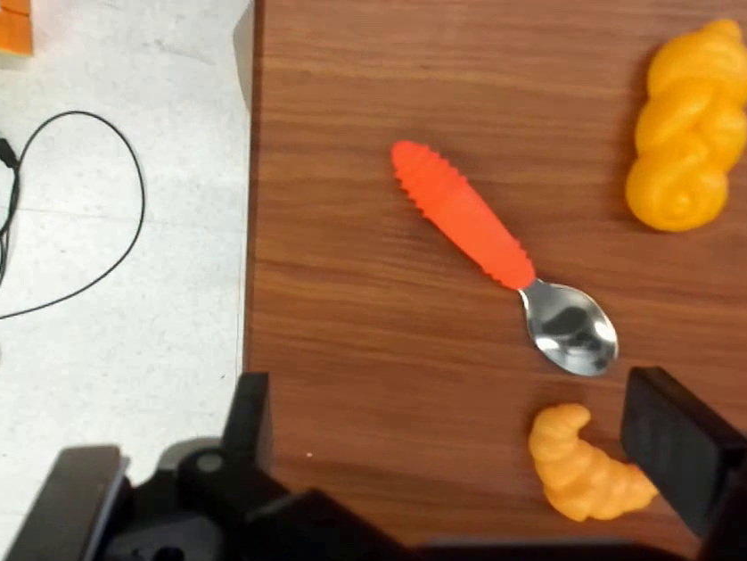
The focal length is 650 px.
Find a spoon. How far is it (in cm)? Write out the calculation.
Location: (567, 322)
Opposite edges: (392, 150), (608, 367)
Span in the image = √((608 − 392)² + (367 − 150)²) = 306 px
Physical span ≈ 13.6 cm
Distance = focal length × physical span ÷ span in the image = 650 × 13.6 ÷ 306 = 28.9 cm
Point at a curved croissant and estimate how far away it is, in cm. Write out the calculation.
Location: (599, 487)
Opposite edges: (535, 418), (620, 515)
Span in the image = √((620 − 535)² + (515 − 418)²) = 129 px
Physical span ≈ 5.9 cm
Distance = focal length × physical span ÷ span in the image = 650 × 5.9 ÷ 129 = 29.7 cm
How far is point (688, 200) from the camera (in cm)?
25.9
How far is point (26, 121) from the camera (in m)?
1.107
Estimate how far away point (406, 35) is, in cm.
27.6
